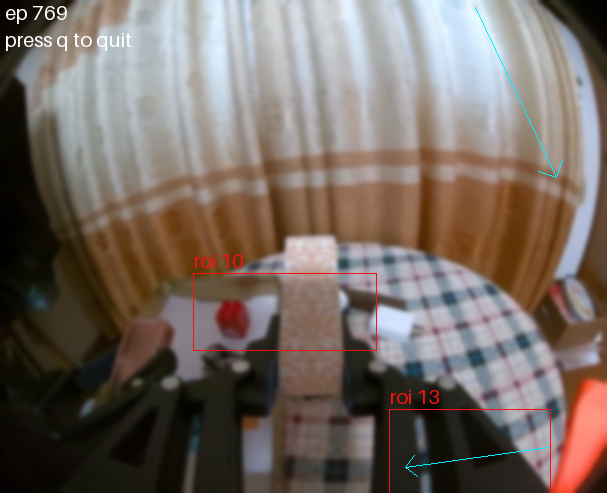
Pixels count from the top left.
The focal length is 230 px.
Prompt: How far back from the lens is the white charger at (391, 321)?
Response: The white charger at (391, 321) sits about 10.3 in away.

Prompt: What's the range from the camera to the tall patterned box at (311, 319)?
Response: Roughly 3.7 in from the viewpoint.

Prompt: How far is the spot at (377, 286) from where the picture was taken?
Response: That's 13.8 in.

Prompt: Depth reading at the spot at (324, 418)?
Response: That's 7.5 in.

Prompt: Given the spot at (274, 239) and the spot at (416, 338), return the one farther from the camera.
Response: The spot at (274, 239) is more distant.

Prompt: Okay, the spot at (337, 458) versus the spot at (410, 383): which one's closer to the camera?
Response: The closer one is the spot at (410, 383).

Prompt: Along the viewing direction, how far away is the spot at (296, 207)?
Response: The spot at (296, 207) sits about 19.5 in away.

